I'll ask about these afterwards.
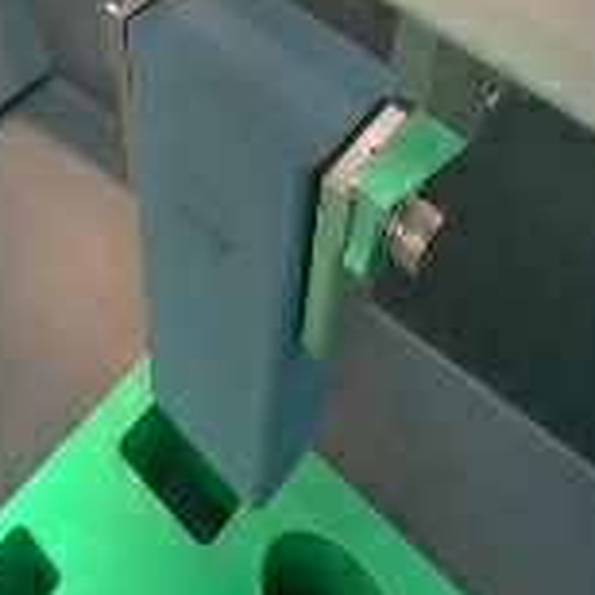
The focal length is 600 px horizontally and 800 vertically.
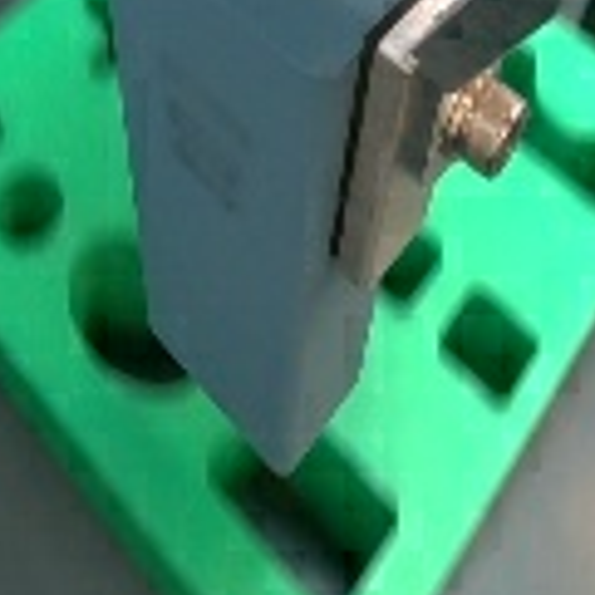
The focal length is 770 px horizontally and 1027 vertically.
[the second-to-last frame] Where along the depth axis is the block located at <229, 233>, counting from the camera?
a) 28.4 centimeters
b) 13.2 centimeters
b)
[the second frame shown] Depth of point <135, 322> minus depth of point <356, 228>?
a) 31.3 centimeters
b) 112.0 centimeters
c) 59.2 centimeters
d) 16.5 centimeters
d)
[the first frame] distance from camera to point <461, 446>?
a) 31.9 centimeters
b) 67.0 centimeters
a)
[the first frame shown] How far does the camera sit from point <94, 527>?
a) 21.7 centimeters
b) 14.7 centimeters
a)
